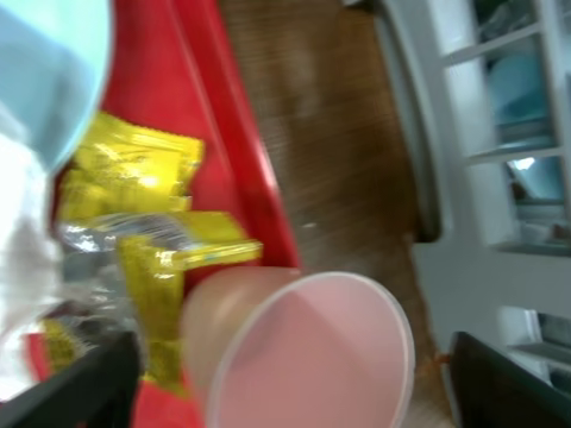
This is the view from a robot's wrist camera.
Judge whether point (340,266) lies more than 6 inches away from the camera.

Yes

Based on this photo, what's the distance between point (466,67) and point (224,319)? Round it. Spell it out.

Six inches

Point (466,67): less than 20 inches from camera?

Yes

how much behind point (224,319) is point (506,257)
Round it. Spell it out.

Three inches

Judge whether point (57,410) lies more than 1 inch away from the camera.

Yes

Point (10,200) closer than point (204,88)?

Yes

